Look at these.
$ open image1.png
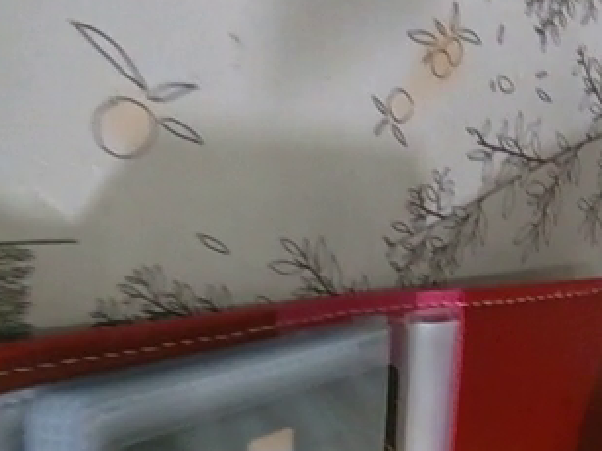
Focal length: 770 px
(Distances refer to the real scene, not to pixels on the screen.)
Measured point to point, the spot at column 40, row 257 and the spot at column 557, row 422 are 0.12 metres apart.
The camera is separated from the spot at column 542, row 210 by 0.17 metres.
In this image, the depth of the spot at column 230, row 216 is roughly 0.12 metres.
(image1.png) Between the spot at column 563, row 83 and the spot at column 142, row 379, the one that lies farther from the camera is the spot at column 563, row 83.
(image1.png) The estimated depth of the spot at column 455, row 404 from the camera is 0.14 metres.
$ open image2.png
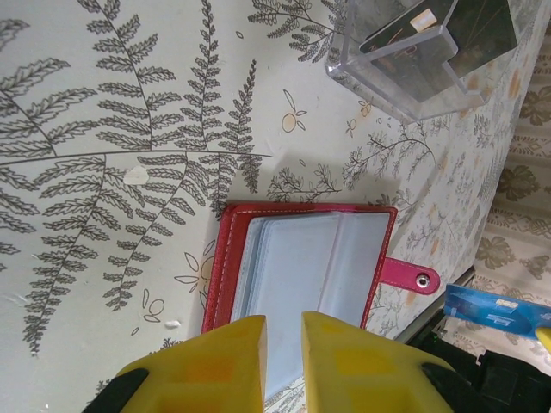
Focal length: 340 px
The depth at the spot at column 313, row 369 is 0.06 metres.
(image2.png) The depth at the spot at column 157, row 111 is 0.10 metres.
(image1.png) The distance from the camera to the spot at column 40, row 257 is 0.10 metres.
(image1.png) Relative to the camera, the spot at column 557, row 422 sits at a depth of 0.16 metres.
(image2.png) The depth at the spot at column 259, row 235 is 0.13 metres.
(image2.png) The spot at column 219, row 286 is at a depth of 0.13 metres.
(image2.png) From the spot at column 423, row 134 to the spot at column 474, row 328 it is 0.61 metres.
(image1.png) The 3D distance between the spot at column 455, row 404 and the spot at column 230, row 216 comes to 0.06 metres.
